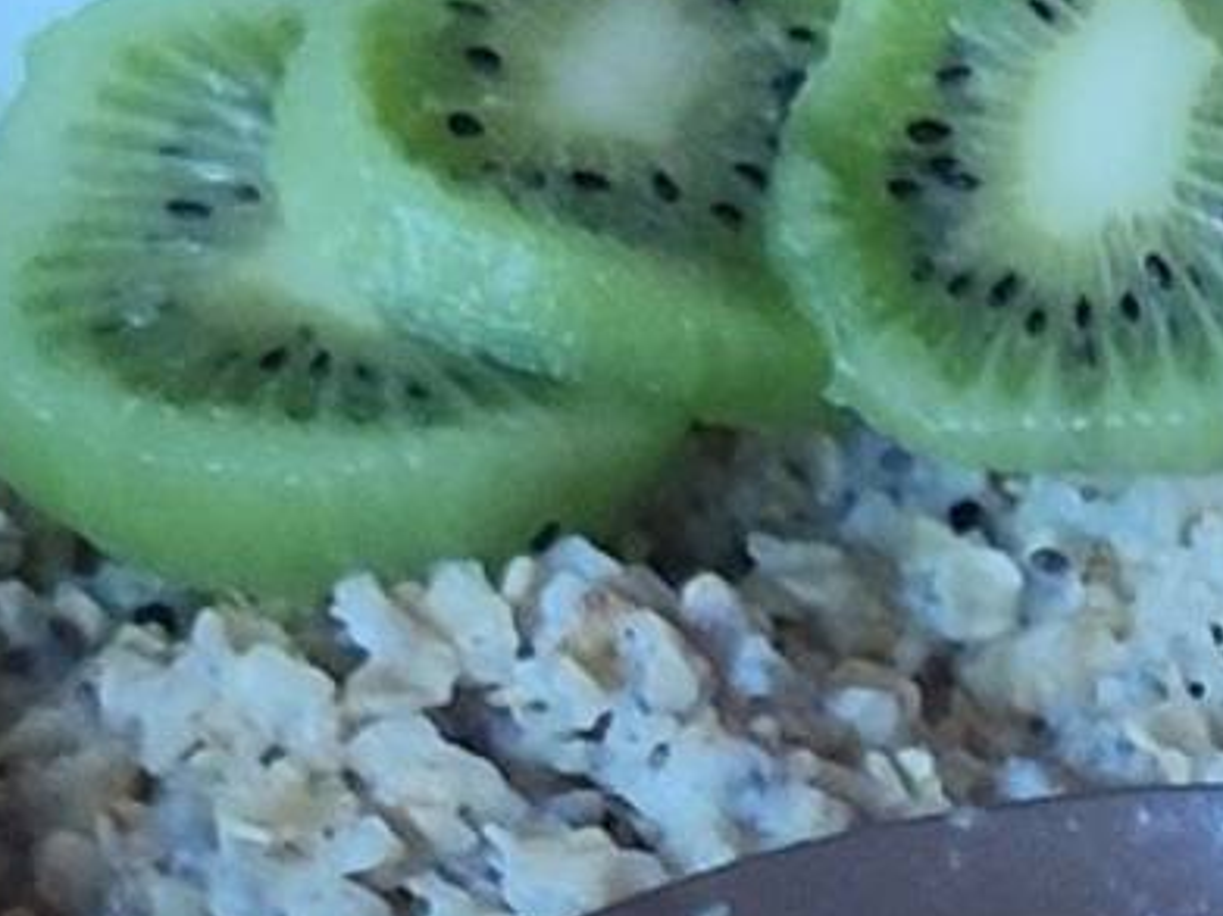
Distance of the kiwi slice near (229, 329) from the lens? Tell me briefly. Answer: Measured from the camera, the kiwi slice near (229, 329) is 360 mm away.
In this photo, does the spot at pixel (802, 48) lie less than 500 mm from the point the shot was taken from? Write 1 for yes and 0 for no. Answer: 1
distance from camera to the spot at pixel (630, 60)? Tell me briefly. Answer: The spot at pixel (630, 60) has a depth from the camera of 366 mm.
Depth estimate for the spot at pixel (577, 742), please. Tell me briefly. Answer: From where the picture was taken, the spot at pixel (577, 742) is about 337 mm away.
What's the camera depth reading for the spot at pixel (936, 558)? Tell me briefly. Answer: Relative to the camera, the spot at pixel (936, 558) sits at a depth of 352 mm.
